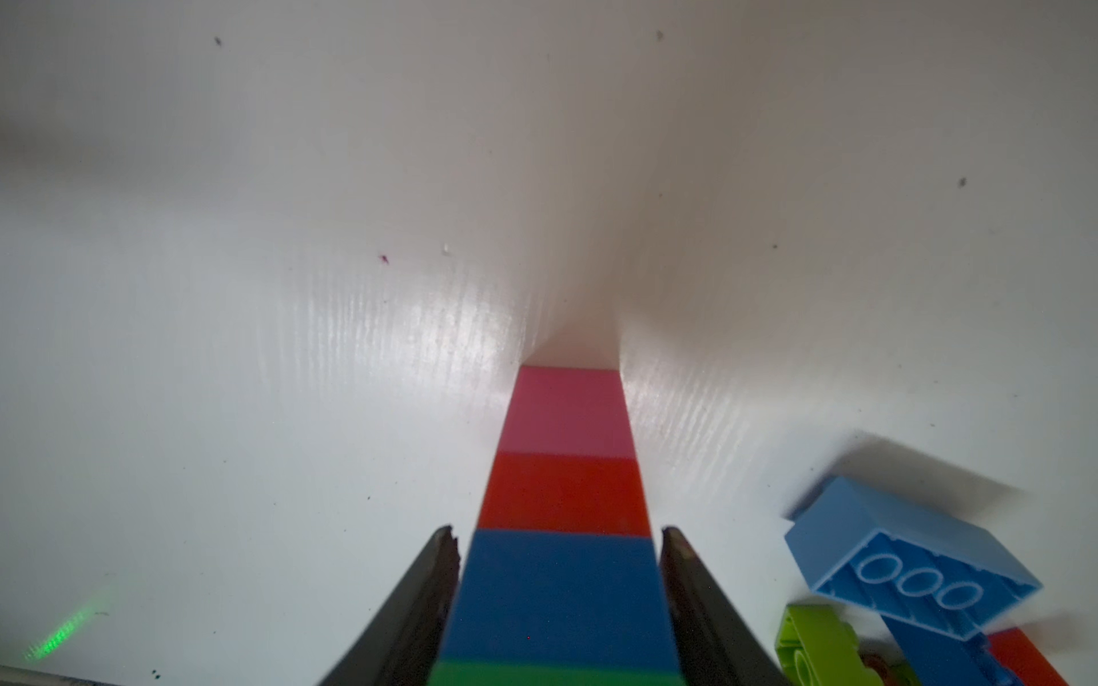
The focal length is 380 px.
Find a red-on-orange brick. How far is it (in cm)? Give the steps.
Position in the image: (566, 494)
Opposite edges: (487, 489), (644, 497)
Size in pixels = √((644 - 487)² + (497 - 489)²) = 157 px
True size ≈ 3.2 cm
Depth = focal length × true size / size in pixels = 380 × 3.2 / 157 = 7.7 cm
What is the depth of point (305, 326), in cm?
10.9
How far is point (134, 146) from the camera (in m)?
0.089
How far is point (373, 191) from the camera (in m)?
0.094
